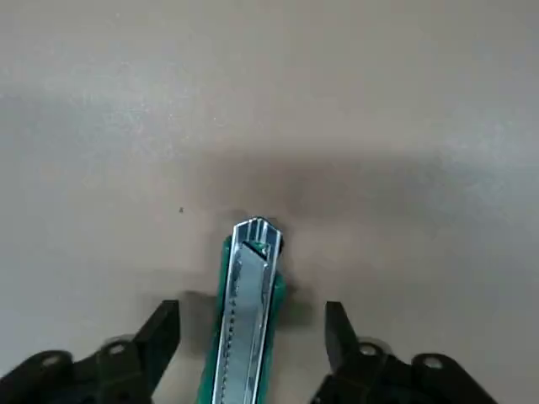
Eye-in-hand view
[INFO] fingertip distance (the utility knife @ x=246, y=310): 0.01 m
